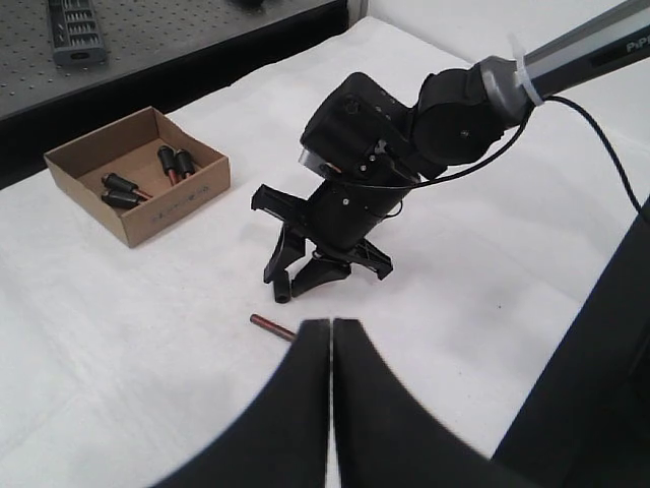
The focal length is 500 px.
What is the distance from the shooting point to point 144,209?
0.552 metres

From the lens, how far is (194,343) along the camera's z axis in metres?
0.498

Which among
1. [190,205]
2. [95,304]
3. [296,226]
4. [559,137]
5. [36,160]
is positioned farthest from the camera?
[559,137]

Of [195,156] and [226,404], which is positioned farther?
[195,156]

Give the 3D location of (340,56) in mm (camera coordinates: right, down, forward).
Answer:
(27, -294, 892)

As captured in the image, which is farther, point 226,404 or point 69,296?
point 69,296

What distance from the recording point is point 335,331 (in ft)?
0.353

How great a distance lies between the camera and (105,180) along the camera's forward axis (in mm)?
614

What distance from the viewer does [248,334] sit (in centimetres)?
50.8

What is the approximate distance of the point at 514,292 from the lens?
57.2 centimetres

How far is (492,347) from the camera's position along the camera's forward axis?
522mm

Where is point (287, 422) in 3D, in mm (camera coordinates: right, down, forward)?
(-6, 29, 74)

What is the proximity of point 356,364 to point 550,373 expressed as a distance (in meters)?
0.487

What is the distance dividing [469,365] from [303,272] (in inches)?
7.56

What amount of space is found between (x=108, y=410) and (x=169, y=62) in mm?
502

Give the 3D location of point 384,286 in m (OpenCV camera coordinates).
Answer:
(0.066, 0.072, 0.562)

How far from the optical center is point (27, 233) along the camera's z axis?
1.880ft

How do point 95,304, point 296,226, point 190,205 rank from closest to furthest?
point 296,226
point 95,304
point 190,205

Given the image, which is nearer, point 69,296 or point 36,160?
point 69,296

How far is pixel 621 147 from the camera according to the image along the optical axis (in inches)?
30.62

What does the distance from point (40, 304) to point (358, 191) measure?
13.65 inches

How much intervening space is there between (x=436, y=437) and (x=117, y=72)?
0.748 metres

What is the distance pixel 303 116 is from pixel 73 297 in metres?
0.409
